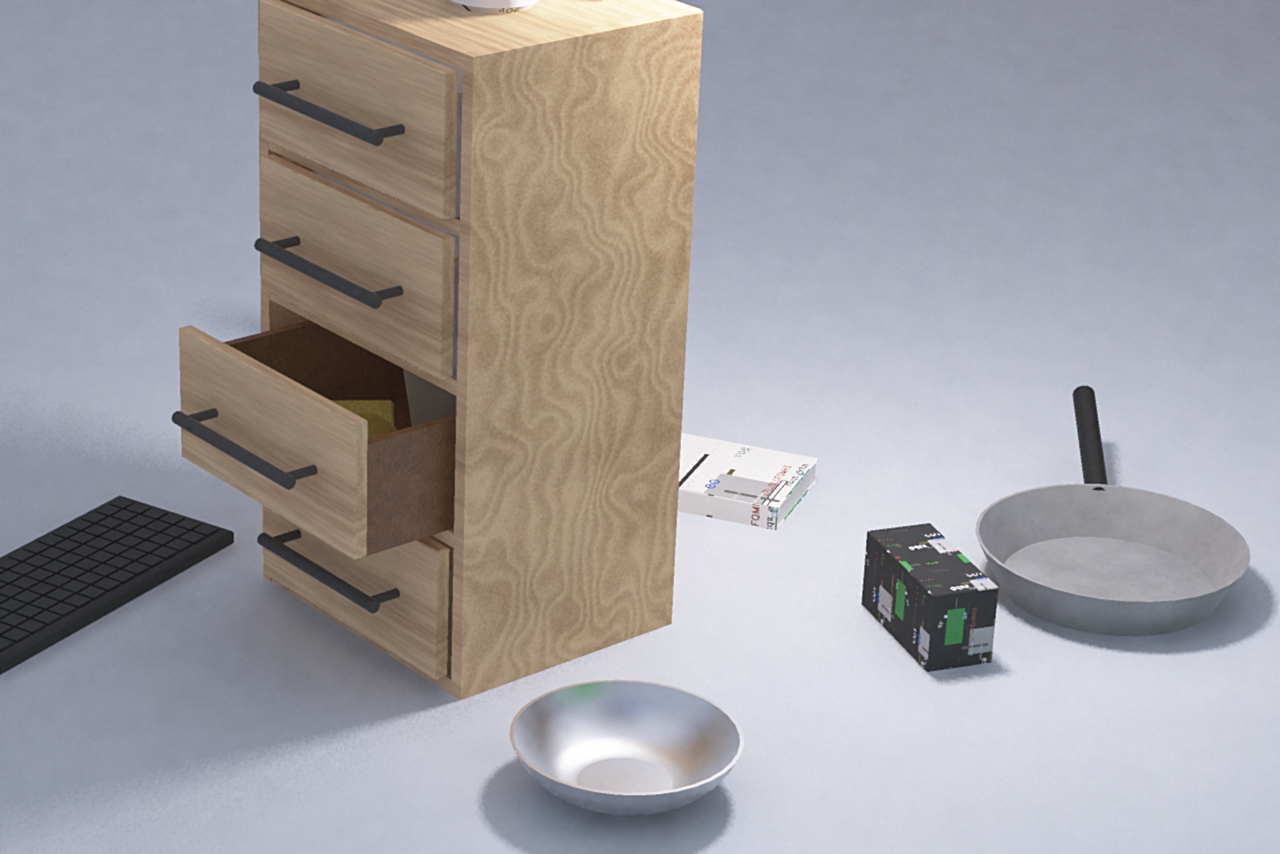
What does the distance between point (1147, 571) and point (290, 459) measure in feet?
2.634

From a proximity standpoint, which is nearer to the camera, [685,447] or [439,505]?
[439,505]

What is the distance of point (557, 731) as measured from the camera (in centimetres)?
233.1

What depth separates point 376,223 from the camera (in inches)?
91.55

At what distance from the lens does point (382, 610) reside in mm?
2448

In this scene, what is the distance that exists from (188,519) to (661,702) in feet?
1.756

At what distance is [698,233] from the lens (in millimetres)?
3463

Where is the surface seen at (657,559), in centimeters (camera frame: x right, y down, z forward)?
(1.5, 11.1, 251.3)

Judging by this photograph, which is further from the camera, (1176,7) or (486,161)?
(1176,7)

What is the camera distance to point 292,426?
7.657 feet

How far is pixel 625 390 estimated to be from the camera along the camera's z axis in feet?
7.944

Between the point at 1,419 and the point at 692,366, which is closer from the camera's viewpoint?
the point at 1,419

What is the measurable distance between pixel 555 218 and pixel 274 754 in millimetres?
467

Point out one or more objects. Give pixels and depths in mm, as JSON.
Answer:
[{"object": "box", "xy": [929, 597], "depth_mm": 2468}, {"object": "bowl", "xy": [626, 745], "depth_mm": 2343}]

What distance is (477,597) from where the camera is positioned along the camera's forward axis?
2387 millimetres

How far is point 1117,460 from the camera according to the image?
2.911 metres

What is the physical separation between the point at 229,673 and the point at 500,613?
0.750 feet

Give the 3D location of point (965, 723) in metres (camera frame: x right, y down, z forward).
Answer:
(0.261, 0.238, 2.412)
